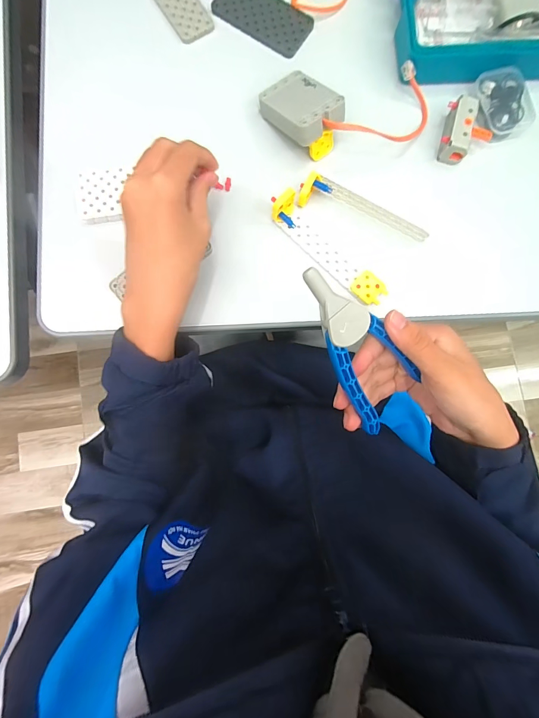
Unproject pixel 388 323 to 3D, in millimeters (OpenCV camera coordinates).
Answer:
(82, -25, 238)

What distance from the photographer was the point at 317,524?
275 millimetres

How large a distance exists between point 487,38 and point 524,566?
0.45m

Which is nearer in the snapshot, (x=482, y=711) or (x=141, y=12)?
(x=482, y=711)

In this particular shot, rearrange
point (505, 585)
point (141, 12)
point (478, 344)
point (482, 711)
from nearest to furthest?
point (482, 711)
point (505, 585)
point (141, 12)
point (478, 344)

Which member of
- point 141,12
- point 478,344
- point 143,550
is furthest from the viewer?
point 478,344

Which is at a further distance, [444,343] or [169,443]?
[169,443]

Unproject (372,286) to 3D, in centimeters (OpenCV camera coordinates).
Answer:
(9.8, -6.8, 32.5)

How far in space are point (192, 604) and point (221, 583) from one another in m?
0.02

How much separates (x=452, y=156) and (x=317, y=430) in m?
0.30

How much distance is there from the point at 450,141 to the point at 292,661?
0.41m

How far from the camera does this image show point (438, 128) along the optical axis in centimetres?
35.1

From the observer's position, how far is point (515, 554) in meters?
0.21

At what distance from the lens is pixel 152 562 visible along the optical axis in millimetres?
254

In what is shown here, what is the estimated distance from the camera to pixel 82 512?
0.33 meters

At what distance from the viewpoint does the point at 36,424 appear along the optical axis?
36.44 inches

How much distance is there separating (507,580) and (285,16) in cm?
52.0

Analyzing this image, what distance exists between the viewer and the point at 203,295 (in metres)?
0.33

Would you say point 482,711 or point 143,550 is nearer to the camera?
point 482,711

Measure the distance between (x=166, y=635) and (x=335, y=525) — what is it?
0.452 feet

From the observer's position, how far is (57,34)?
34.8 centimetres

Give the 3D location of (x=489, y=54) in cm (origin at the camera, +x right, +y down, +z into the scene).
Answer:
(20.8, -28.9, 32.6)

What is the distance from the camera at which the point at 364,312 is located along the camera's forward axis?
23.6 cm
